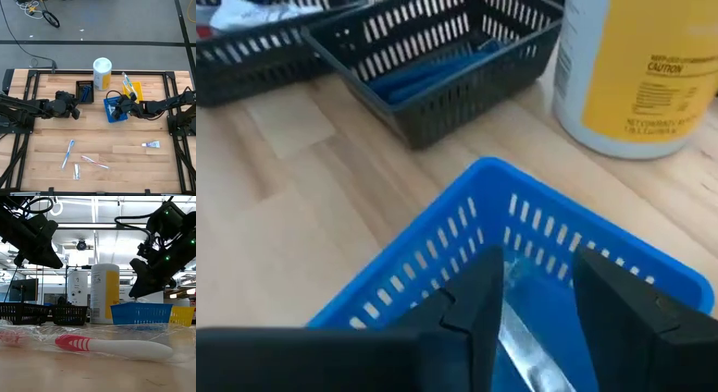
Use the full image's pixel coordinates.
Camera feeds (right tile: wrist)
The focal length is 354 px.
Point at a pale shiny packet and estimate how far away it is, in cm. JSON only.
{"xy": [525, 349], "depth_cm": 15.8}
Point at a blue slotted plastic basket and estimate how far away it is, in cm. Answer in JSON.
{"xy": [492, 178], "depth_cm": 16.5}
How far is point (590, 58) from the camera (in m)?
0.201
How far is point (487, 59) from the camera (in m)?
0.215
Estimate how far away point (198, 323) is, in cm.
17.5
